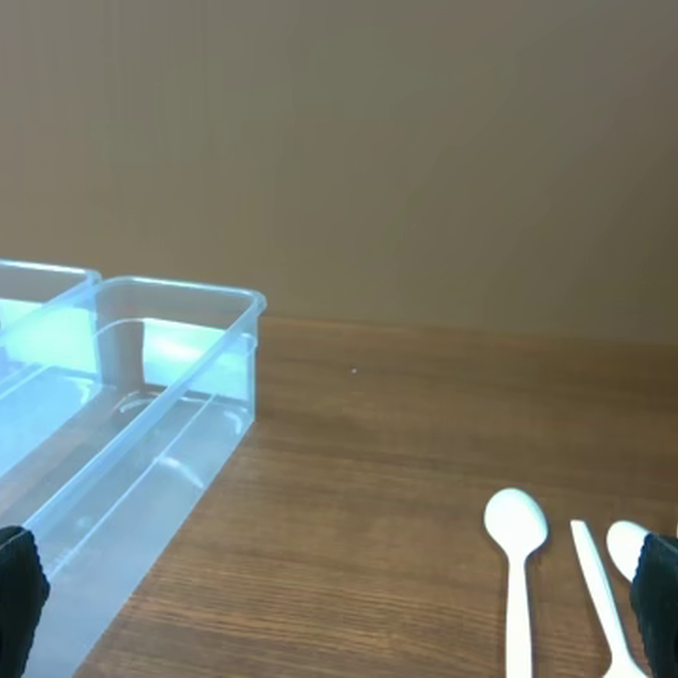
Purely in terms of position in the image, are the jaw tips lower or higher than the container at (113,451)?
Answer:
The jaw tips are lower in the image.
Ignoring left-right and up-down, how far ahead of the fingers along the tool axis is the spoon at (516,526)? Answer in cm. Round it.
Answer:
About 21 cm.
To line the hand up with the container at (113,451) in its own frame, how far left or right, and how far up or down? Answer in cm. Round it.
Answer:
It's 10 cm left and 9 cm down.
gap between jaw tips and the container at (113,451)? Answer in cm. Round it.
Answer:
Distance is 20 cm.
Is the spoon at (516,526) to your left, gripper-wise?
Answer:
No
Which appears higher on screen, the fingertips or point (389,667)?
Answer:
In the 2D image, the fingertips appear higher than point (389,667).
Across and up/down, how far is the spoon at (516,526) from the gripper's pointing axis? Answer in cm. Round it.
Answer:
The gripper should go 11 cm right and 18 cm down.
